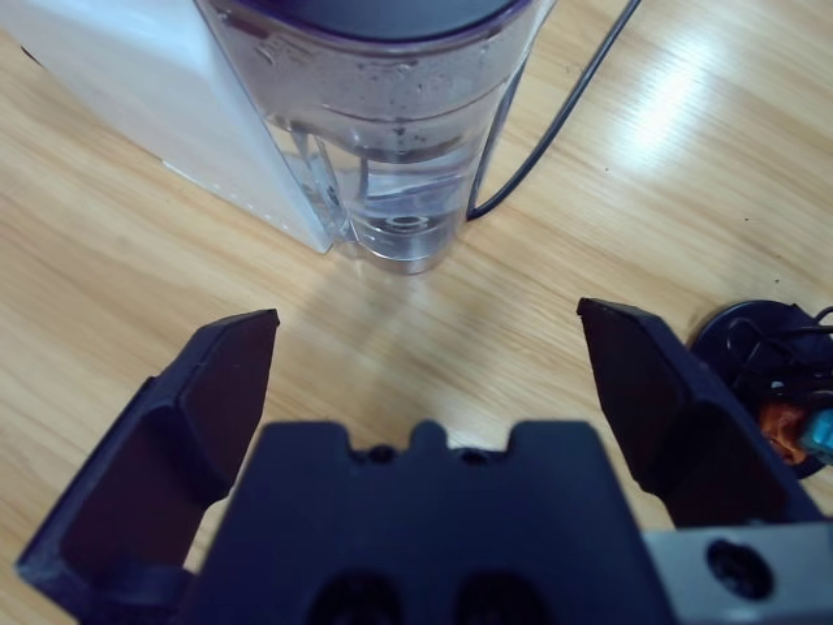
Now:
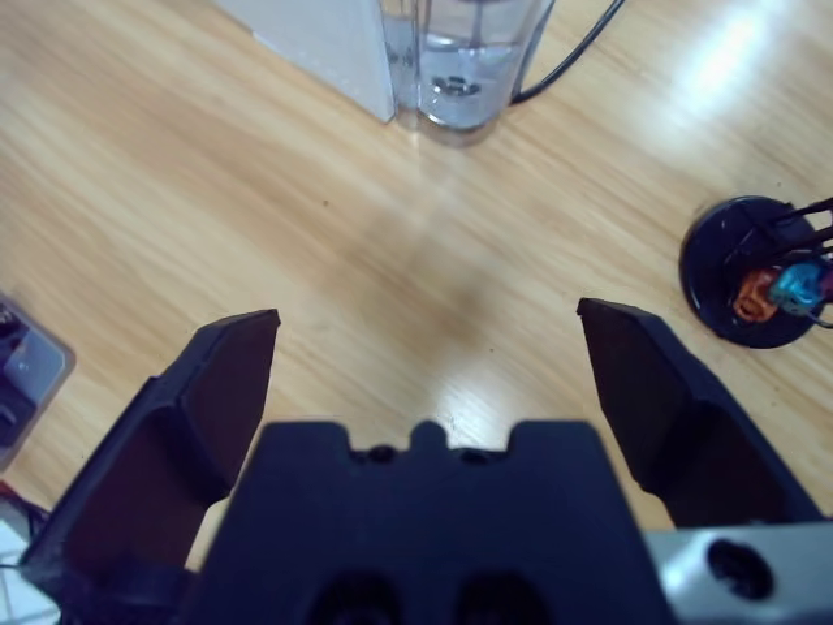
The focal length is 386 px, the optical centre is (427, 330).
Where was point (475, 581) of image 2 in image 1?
on the gripper
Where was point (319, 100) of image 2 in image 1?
[244, 232]
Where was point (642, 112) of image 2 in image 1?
[613, 215]
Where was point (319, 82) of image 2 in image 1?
[243, 211]
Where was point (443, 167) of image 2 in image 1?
[394, 297]
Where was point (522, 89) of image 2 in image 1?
[477, 205]
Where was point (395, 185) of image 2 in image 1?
[339, 323]
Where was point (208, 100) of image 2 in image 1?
[112, 242]
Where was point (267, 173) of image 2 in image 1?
[184, 323]
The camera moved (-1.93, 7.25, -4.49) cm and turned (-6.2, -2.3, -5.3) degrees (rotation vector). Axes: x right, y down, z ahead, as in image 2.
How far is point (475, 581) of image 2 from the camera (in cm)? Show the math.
Same point in image 1: it moves with the camera, so can't triangulate
Depth ≈ 4.1 cm
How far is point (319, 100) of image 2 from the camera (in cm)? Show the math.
Same point in image 1: (244, 232)
Lens distortion: small
With the camera's turn undone = (244, 232) rotated by (6.2, 2.3, 5.3) degrees = (268, 172)
Shift in y = 172 - 100 = 72 px
Pixels from centre = 172 - 330 = -158 px
Depth = (focal length * move down - pixels from centre * move ahead) / shift = (386 * 7.25 - (-158) * (-4.49)) / 72 = (2798.5 - 709.42) / 72 = 2089.08 / 72 = 29.0 cm
